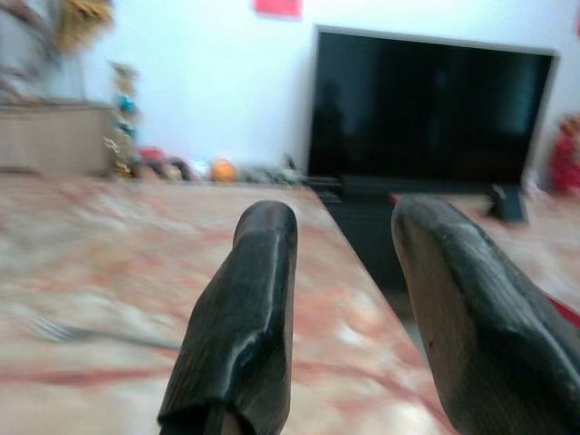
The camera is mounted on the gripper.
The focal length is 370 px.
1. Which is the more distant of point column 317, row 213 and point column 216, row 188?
point column 216, row 188
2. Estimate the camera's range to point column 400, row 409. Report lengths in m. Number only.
0.301
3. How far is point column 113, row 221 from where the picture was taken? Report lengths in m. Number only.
0.661
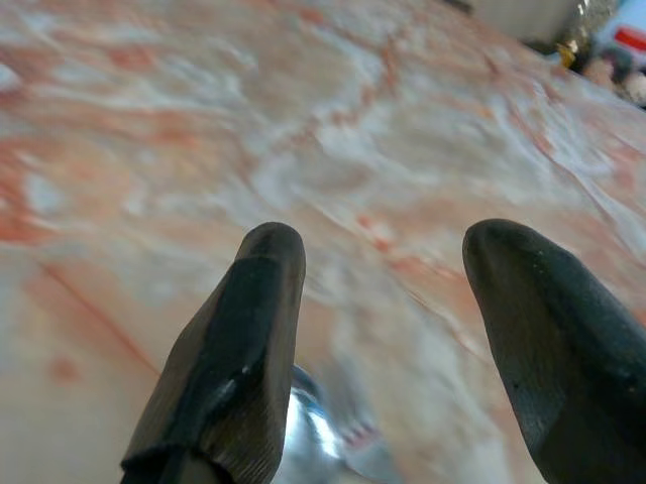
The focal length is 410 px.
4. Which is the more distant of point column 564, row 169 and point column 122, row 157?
point column 564, row 169
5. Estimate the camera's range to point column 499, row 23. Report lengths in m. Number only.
0.917
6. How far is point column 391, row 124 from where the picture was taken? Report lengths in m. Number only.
0.395
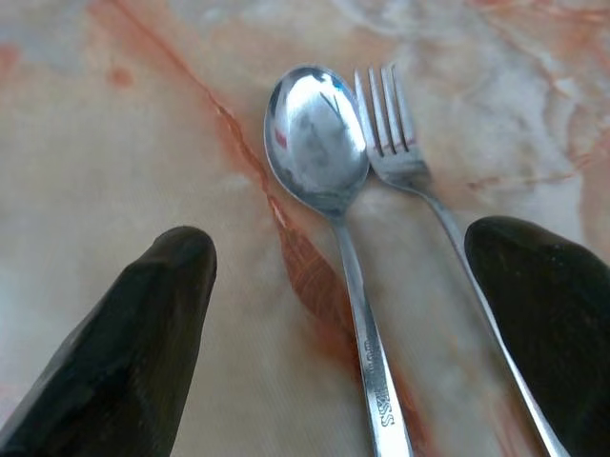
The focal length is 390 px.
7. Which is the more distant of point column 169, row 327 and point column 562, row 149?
point column 562, row 149
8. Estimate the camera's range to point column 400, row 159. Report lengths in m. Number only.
0.148
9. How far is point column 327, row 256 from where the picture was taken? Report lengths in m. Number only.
0.137
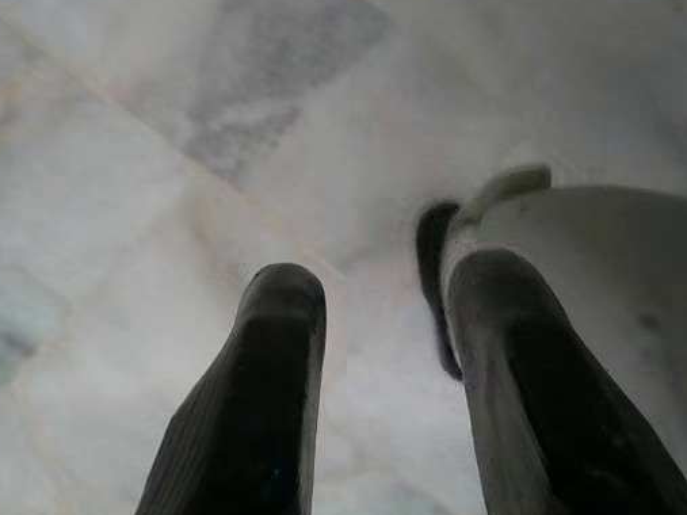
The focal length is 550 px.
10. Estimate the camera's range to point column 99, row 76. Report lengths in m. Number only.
0.624
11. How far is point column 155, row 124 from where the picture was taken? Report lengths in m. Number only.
0.624
